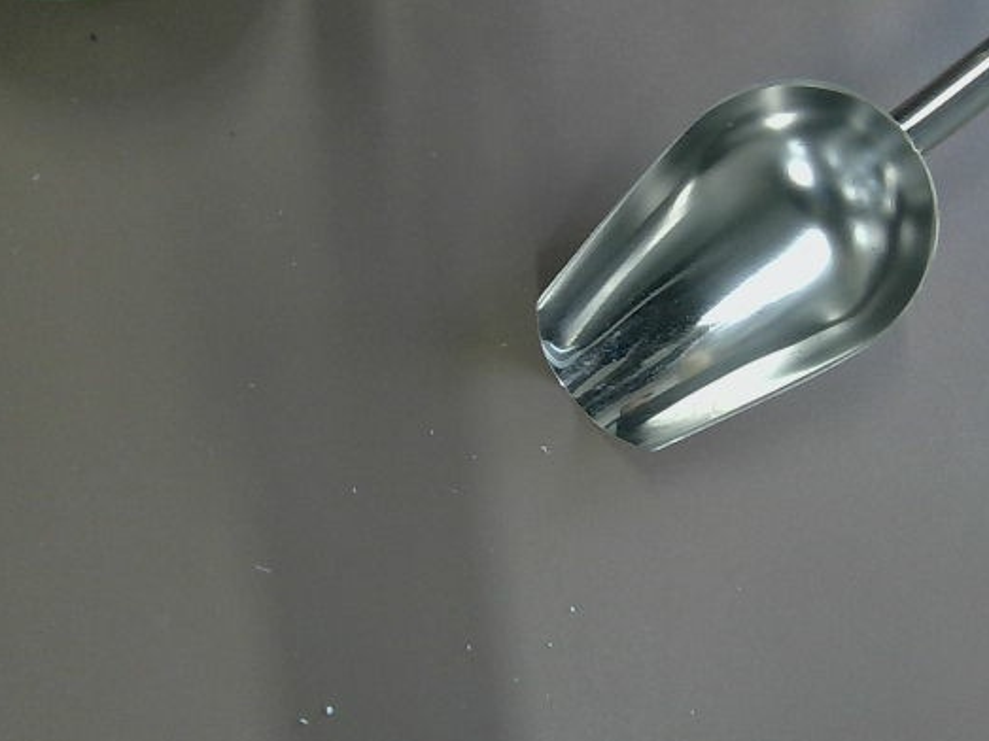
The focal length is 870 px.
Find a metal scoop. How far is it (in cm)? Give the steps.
Location: (774, 239)
Edge pixels: (778, 84), (933, 249)
Size in pixels = √((933 - 778)² + (249 - 84)²) = 226 px
True size ≈ 7.6 cm
Distance = focal length × true size / size in pixels = 870 × 7.6 / 226 = 29.3 cm
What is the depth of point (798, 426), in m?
0.336
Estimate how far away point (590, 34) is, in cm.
33.3
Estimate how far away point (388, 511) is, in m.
0.338
